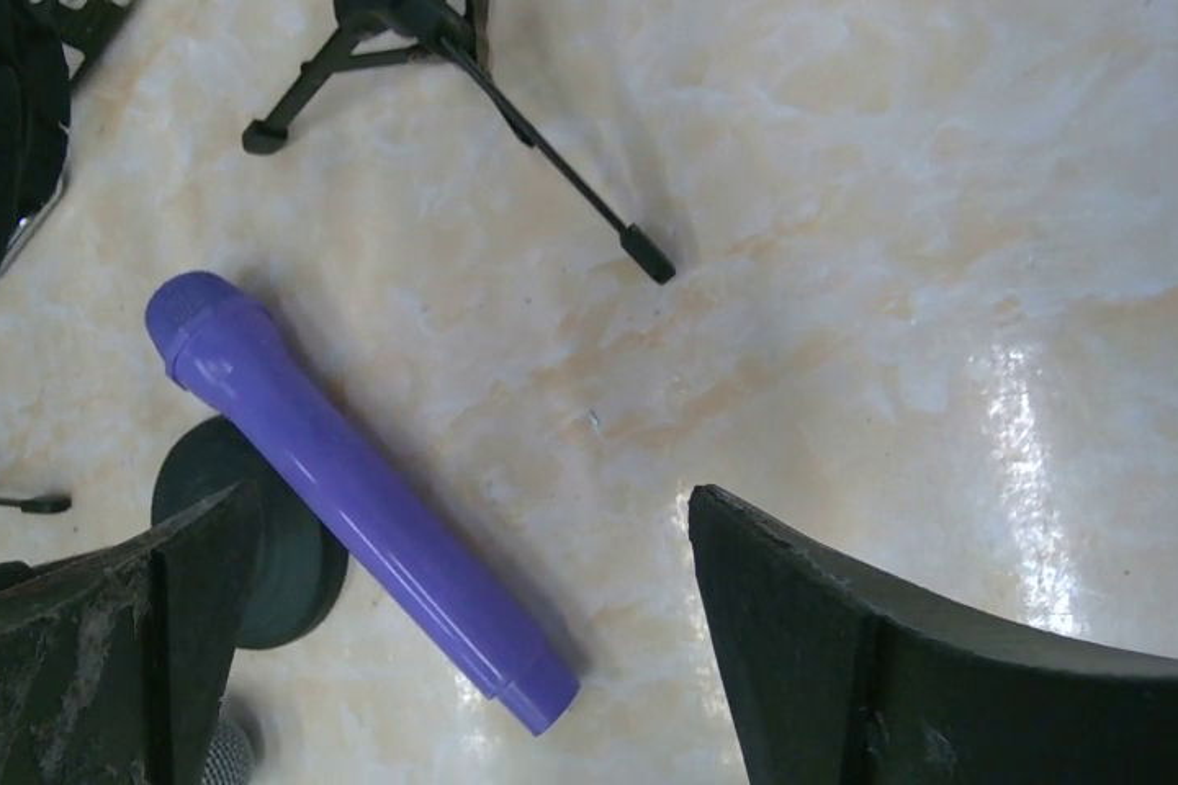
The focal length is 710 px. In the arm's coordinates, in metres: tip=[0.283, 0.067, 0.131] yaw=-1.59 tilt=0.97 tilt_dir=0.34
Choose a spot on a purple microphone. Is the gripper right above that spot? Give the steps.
Purple microphone: at (215, 336)
Spot straight below the gripper: (626, 459)
Offset right in the image ≈ -0.154 m
Offset up in the image ≈ 0.046 m
Image right, in the arm's axes = (cos(yaw), sin(yaw)) = (cos(-1.59), sin(-1.59)) = (-0.019, -1.000)
Image up, in the arm's axes = (-sin(yaw), cos(yaw)) = (1.000, -0.019)
Move = offset right × image right + offset up × image up = -0.154 × (-0.019, -1.000) + 0.046 × (1.000, -0.019) = (0.049, 0.153) m
New position = tip + move = (0.283, 0.067) + (0.049, 0.153) = (0.332, 0.220) m
Distance to move = √(0.049² + 0.153²) = 0.161 m
Lined up (within 0.02 m)? 0.161 ≥ 0.02, so no
